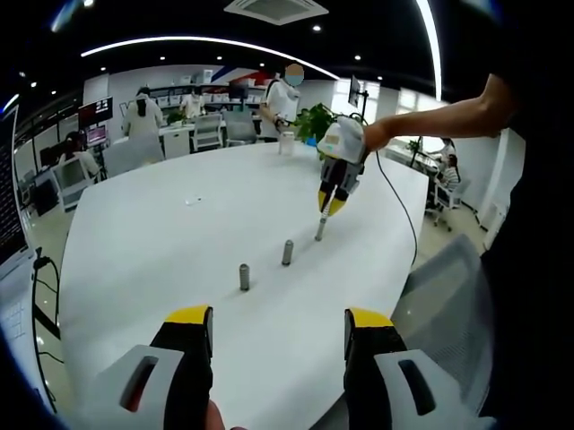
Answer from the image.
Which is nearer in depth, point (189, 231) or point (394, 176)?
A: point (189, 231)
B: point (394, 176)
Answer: A
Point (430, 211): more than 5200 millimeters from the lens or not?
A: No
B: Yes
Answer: A
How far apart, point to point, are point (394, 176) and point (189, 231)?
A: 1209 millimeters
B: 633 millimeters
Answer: A
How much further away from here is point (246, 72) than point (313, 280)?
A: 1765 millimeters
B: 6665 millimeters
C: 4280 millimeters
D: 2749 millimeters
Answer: C
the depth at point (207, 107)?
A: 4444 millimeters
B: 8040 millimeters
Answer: A
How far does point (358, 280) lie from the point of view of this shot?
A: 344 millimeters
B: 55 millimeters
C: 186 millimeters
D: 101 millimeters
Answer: A
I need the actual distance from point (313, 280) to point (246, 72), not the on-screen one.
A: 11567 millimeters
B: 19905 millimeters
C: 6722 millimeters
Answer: C
